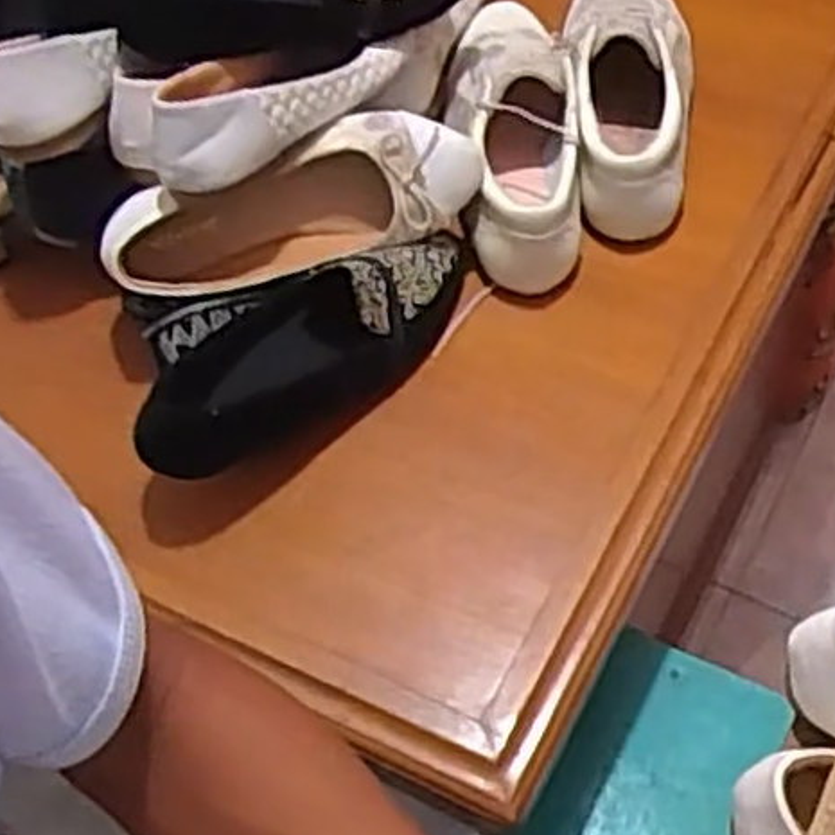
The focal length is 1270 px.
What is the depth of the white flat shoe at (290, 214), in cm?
79.6
